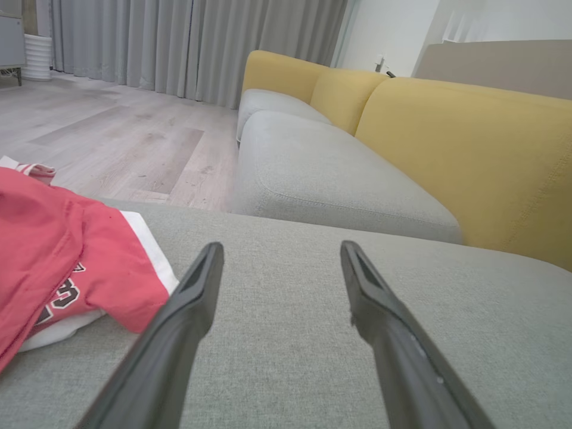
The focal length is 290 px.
The spot at pixel (x=320, y=84) is at a depth of 248.9cm.
The z-distance from the camera to the spot at pixel (x=267, y=315) is 24.2cm.
Relative to the camera, the spot at pixel (x=131, y=85) sits at a depth of 321.6cm.
The distance between the lens and the spot at pixel (x=534, y=69) is 102.3cm.
